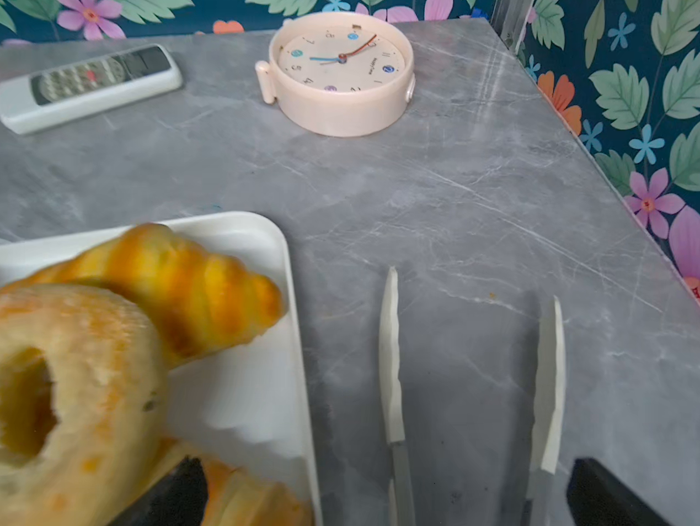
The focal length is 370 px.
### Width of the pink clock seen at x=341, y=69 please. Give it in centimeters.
13.1 centimeters

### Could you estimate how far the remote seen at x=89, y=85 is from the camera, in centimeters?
30.4 centimeters

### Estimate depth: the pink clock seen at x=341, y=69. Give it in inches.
12.4 inches

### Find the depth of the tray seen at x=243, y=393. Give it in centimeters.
19.8 centimeters

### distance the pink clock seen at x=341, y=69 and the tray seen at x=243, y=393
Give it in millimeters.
252 millimeters

